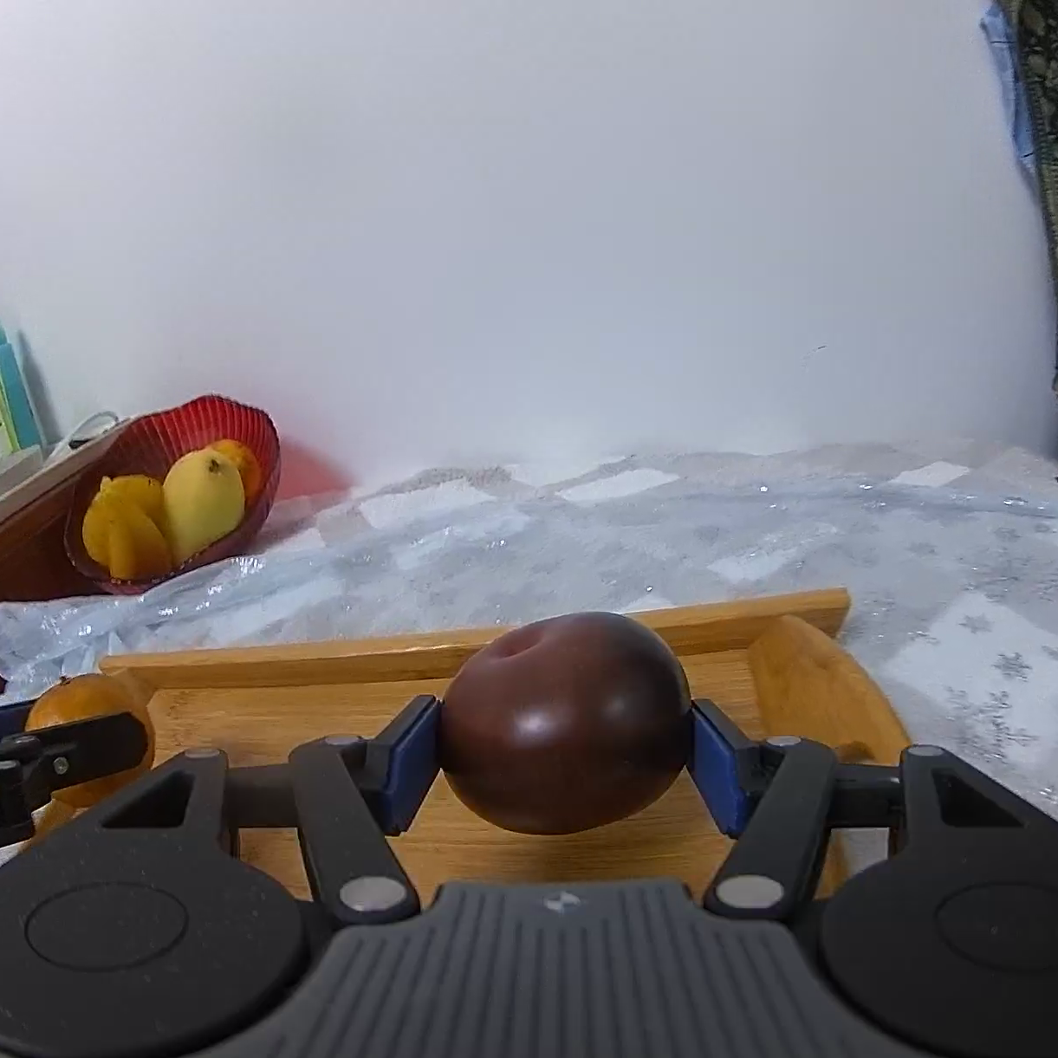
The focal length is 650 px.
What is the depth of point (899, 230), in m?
0.44
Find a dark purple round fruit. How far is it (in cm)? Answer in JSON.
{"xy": [562, 723], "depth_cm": 11.8}
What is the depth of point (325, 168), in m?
0.47
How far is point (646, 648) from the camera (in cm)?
13.3
